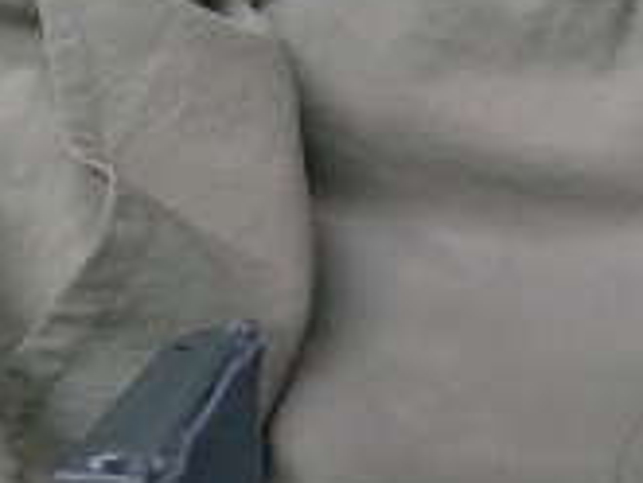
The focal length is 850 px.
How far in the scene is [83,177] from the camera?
16.9cm

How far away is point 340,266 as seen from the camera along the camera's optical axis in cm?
20.0

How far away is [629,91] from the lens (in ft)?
0.644

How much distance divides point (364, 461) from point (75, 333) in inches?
2.37

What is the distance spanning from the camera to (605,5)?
203 millimetres

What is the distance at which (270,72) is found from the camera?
18.0cm

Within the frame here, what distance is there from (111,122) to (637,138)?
0.374ft

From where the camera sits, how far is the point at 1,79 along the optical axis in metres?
0.185

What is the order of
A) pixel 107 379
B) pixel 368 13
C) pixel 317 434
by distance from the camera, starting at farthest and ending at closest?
pixel 368 13
pixel 317 434
pixel 107 379

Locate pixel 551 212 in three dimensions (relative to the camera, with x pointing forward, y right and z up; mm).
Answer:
(197, 54, 7)

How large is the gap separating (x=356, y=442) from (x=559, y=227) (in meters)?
0.070

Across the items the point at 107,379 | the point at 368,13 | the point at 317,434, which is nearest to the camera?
the point at 107,379

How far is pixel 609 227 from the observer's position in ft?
0.627

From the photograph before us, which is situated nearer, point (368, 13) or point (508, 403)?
point (508, 403)

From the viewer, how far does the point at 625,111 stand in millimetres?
194

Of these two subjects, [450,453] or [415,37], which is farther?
[415,37]

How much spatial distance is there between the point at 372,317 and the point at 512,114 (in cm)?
5.8

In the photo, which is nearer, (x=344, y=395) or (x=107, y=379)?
(x=107, y=379)

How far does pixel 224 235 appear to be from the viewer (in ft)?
0.542

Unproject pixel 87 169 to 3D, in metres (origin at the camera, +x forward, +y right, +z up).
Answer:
(0.168, -0.043, 0.013)

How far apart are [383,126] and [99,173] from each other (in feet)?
0.228

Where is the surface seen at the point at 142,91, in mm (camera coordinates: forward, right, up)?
(172, -34, 29)

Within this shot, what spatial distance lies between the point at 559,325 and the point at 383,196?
0.054 meters
